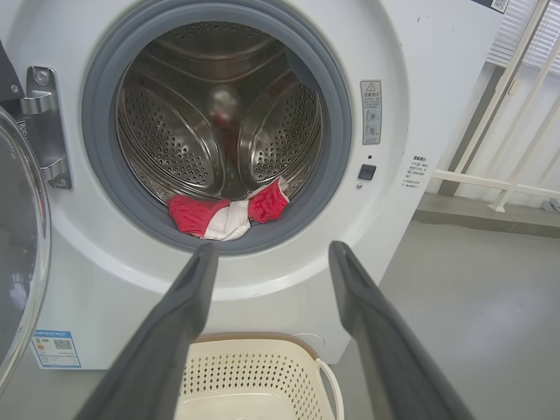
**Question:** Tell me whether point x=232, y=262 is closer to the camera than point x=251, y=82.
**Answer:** yes

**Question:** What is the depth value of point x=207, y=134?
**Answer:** Roughly 28.0 inches.

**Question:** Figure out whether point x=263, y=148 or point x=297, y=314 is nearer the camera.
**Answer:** Pretty sure it's point x=297, y=314.

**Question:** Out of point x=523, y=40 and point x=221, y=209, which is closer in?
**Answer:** Going with point x=221, y=209.

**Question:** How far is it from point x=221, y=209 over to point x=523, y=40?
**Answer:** About 62.8 inches apart.

